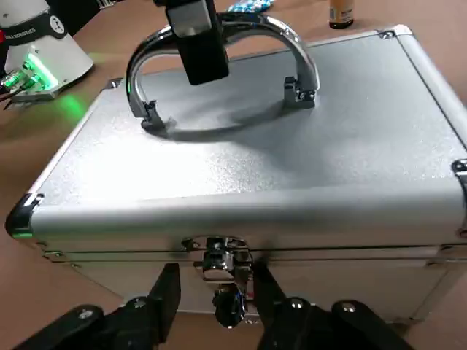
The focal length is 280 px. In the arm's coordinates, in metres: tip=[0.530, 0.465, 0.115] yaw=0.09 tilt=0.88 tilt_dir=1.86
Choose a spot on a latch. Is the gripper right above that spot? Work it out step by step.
Latch: at (221, 268)
Where the gripper would land: (219, 275)
Gap right in the picture ≈ 0.008 m
Gap up in the picture ≈ -0.008 m, ignoring height (the point only appears above the landing spot because of the viewpoint)
Picture right, in the arm's axes = (cos(yaw), sin(yaw)) = (cos(0.09), sin(0.09)) = (0.996, 0.090)
Picture up, in the arm's axes = (-sin(yaw), cos(yaw)) = (-0.090, 0.996)
Move = gap right × picture right + gap up × picture up = 0.008 × (0.996, 0.090) + (-0.008) × (-0.090, 0.996) = (0.009, -0.007) m
Target = tip + move = (0.530, 0.465) + (0.009, -0.007) = (0.539, 0.458) m
Distance to move = √(0.009² + (-0.007)²) = 0.011 m
Lined up (within 0.02 m)? 0.011 < 0.02, so yes
